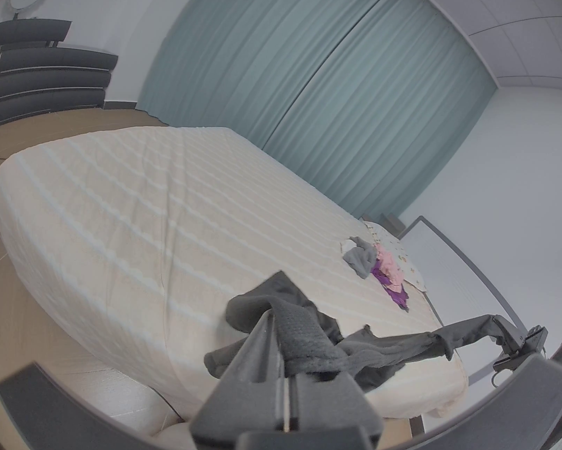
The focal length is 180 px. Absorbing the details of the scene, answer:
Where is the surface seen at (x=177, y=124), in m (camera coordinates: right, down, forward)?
(-1.131, -1.083, 1.643)

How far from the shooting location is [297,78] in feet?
4.429

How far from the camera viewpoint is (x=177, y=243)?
33.9cm

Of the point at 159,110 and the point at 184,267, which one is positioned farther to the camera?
the point at 159,110

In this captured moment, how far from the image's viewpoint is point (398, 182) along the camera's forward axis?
1719 mm

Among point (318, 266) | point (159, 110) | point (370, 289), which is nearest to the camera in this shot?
point (318, 266)

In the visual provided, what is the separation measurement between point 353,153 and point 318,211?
99.4 centimetres

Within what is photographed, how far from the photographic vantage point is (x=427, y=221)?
1444 mm

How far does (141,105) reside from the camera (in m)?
1.541

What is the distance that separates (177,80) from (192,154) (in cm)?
161.9

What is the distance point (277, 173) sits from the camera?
1.168 meters

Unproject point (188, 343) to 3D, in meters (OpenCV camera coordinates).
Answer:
(-0.137, 0.177, 0.223)

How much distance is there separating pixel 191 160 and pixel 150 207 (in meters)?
0.332

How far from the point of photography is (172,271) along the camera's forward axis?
0.956 feet

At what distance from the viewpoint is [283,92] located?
142.7 centimetres

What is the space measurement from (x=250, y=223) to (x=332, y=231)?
0.525 metres

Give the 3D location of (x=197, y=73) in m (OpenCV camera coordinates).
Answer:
(-0.854, -1.508, 1.370)

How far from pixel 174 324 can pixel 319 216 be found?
87.0cm

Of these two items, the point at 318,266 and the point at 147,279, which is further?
the point at 318,266

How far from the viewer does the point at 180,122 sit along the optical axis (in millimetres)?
1631

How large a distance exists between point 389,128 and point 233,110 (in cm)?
154.8

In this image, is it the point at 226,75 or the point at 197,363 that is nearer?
the point at 197,363

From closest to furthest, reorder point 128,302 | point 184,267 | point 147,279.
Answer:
point 128,302 < point 147,279 < point 184,267
